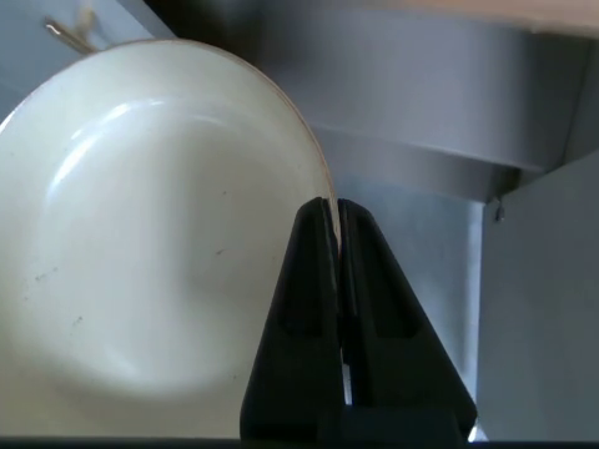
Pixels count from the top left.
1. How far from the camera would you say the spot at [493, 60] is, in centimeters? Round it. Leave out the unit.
50
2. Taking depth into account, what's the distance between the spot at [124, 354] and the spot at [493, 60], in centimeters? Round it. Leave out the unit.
52
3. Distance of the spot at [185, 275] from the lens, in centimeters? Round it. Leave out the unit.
16
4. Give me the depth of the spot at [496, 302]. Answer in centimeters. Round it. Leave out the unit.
67
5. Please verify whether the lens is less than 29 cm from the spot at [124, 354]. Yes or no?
yes
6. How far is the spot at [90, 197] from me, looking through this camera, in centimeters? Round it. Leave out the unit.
16
